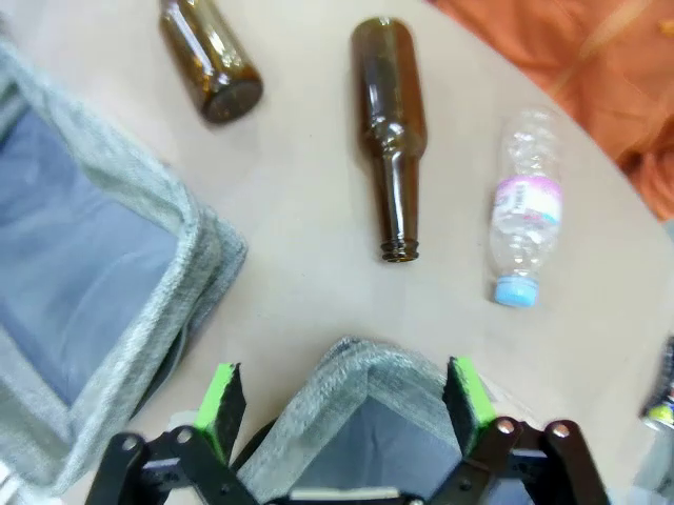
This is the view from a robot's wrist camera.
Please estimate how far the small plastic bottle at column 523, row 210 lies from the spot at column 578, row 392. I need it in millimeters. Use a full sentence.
distance from the small plastic bottle at column 523, row 210 to the spot at column 578, row 392 is roughly 188 mm
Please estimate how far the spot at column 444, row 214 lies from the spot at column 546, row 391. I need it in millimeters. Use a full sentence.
distance from the spot at column 444, row 214 to the spot at column 546, row 391 is roughly 183 mm
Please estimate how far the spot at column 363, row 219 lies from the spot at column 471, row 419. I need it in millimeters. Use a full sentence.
distance from the spot at column 363, row 219 to the spot at column 471, row 419 is roughly 201 mm
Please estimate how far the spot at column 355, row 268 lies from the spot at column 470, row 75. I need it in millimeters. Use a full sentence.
distance from the spot at column 355, row 268 to the spot at column 470, row 75 is roughly 222 mm
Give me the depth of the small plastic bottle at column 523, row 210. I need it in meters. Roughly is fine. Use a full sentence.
Looking through the camera, the small plastic bottle at column 523, row 210 is about 0.26 m away.
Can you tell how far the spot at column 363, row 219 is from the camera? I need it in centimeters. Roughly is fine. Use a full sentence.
Seen from the camera, the spot at column 363, row 219 lies at a depth of 29 cm.
